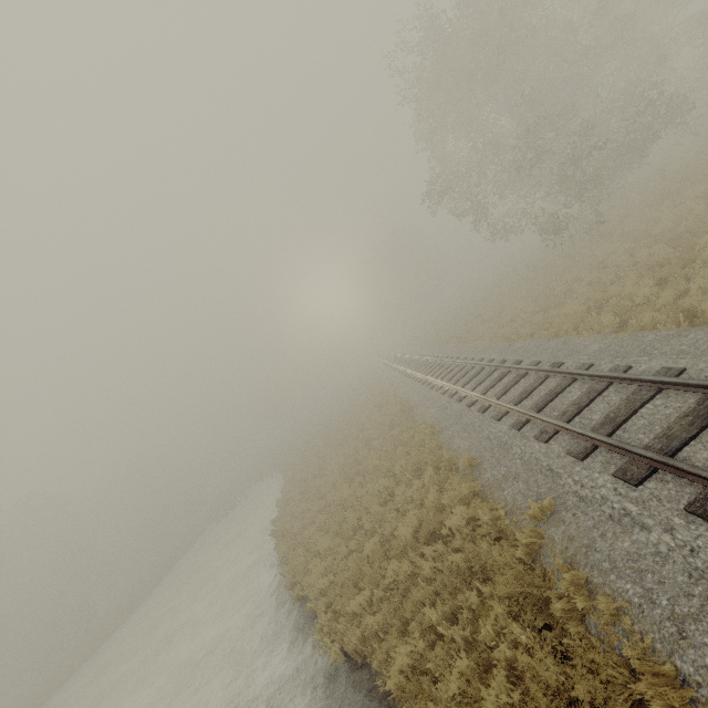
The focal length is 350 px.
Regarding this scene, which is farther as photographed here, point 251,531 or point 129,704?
point 251,531

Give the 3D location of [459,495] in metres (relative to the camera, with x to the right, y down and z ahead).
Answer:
(2.57, 3.44, 8.62)

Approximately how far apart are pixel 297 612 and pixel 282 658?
4.63 ft

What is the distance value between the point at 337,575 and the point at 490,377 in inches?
337

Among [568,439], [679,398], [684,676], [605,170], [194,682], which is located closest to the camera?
[684,676]

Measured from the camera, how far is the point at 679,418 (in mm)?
5520

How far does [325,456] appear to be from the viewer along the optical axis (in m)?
27.5

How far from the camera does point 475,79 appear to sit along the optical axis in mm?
20719

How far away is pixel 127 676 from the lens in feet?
66.5

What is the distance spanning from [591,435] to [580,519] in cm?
157

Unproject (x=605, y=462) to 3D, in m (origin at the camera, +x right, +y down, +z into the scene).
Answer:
(4.24, 1.83, 5.96)

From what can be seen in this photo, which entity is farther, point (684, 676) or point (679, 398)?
point (679, 398)

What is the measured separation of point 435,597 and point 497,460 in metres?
3.40

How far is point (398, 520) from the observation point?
10477mm

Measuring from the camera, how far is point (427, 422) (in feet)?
50.4

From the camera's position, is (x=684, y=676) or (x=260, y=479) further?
(x=260, y=479)

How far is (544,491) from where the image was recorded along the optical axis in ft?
21.9

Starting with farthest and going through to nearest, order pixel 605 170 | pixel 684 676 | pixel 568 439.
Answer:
pixel 605 170, pixel 568 439, pixel 684 676

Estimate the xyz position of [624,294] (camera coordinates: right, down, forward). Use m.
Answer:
(9.10, -1.99, 11.91)
